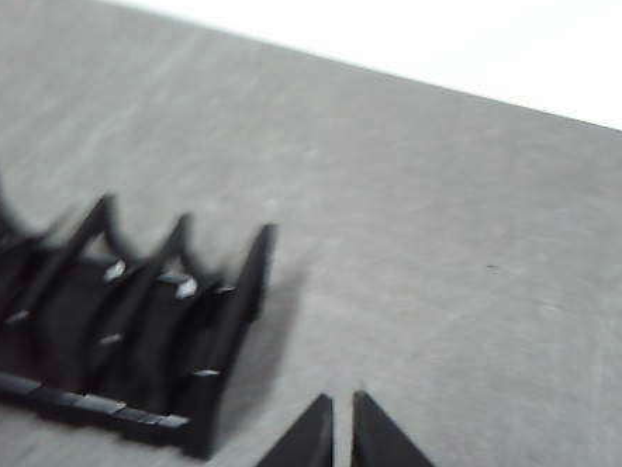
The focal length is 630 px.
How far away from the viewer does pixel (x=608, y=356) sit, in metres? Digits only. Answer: 0.455
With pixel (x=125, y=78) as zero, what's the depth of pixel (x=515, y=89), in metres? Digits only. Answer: 0.096
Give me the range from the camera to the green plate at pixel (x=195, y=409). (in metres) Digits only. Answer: not visible
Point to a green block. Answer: not in frame
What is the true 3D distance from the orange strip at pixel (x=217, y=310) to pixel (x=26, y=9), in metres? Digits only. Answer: orange strip not visible
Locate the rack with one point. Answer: (x=90, y=314)
